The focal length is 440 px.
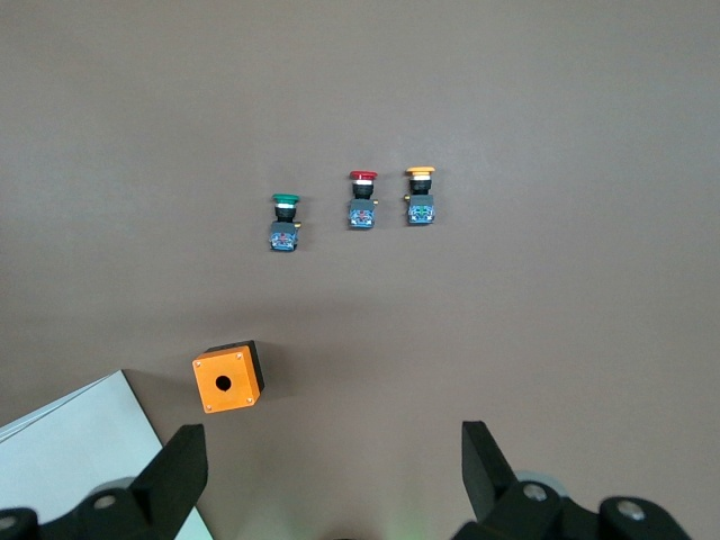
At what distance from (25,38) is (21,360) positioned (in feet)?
1.543

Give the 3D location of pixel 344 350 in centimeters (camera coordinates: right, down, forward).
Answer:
(-2.7, 11.9, 65.9)

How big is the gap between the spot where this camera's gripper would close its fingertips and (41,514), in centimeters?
45.7

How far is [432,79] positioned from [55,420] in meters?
0.644

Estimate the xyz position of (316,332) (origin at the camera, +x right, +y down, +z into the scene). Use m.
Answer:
(-0.069, 0.091, 0.656)

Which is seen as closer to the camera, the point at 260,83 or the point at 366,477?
the point at 260,83

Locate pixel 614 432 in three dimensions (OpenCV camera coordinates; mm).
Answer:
(392, 250, 670)

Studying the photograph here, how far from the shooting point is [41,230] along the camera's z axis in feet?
2.100

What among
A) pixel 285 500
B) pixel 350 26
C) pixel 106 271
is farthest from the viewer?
pixel 285 500

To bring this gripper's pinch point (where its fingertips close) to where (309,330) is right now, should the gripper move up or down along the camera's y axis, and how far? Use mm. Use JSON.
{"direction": "down", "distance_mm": 28}

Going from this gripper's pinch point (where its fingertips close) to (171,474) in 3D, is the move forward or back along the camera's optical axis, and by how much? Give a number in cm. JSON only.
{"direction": "back", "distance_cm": 4.1}

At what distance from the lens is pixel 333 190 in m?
0.629

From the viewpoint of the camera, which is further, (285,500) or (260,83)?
(285,500)

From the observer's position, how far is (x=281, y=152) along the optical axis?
24.51 inches

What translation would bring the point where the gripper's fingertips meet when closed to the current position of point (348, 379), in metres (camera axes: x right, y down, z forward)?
(-0.011, 0.105, 0.501)

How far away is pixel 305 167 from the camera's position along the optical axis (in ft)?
2.050

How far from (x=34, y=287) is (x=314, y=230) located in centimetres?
43.4

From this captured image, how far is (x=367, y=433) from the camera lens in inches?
26.61

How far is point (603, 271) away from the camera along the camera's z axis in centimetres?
63.8

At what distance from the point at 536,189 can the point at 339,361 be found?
1.261 ft

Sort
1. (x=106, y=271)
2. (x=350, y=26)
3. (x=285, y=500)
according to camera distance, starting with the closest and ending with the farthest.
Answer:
(x=350, y=26) < (x=106, y=271) < (x=285, y=500)

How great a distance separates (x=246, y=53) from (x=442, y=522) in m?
0.771

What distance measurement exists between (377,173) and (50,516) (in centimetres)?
55.2

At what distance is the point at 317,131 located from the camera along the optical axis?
618mm

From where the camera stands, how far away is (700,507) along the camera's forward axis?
2.242 feet

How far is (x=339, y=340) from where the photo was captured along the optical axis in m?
0.657
